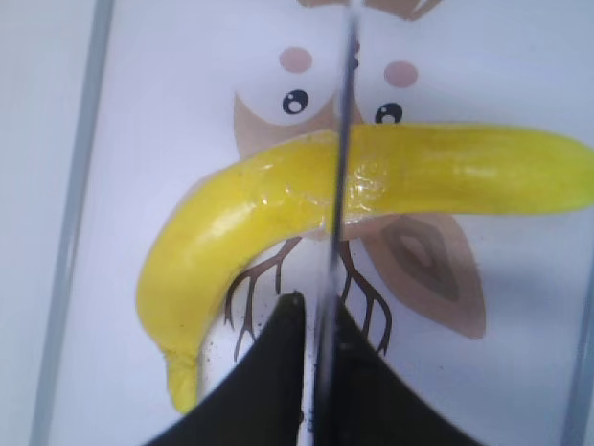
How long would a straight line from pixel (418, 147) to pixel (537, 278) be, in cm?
Around 7.8 cm, point to point.
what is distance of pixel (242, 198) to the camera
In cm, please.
Roughly 16.4 cm.
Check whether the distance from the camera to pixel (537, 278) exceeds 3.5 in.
yes
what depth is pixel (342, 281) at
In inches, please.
Pixel (342, 281) sits about 7.6 in away.
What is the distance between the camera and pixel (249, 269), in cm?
About 19.8 cm from the camera.
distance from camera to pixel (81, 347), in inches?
8.1 in.
